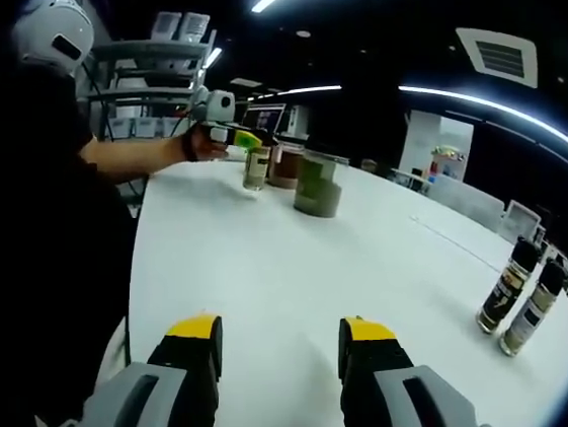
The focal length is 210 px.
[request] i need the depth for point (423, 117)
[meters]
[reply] About 3.946 m
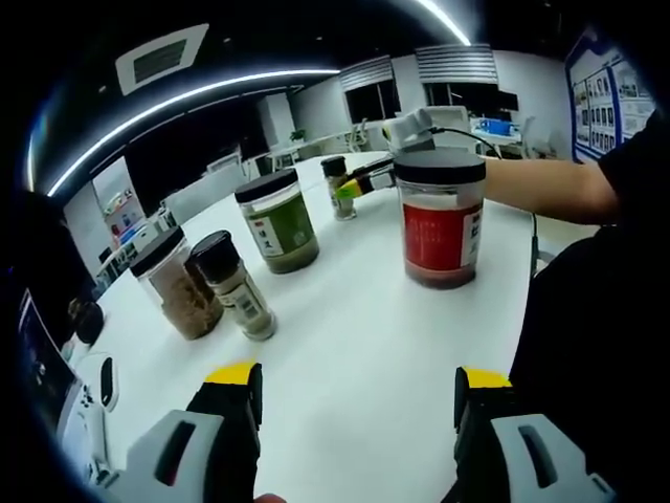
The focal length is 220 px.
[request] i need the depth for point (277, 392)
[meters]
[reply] About 0.154 m
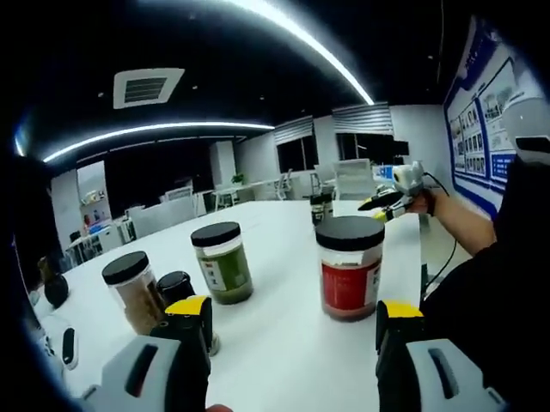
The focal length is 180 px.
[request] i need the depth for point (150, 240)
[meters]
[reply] About 0.693 m
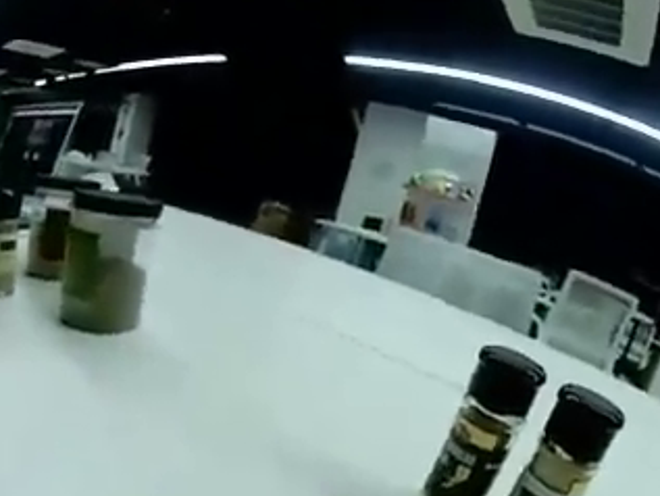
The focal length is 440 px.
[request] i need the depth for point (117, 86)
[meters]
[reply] About 5.328 m
